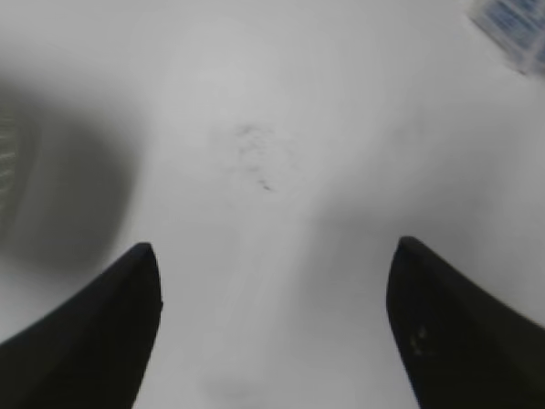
> Determine whether the spot at (103, 331) is positioned farther from the camera than the spot at (5, 176). True or false?
false
> Distance of the spot at (103, 331) relative to the spot at (358, 108) in inches?
around 9.9 in
> Give the 3D distance separating the spot at (5, 176) and the spot at (180, 152). I need it in inches.
around 5.1 in
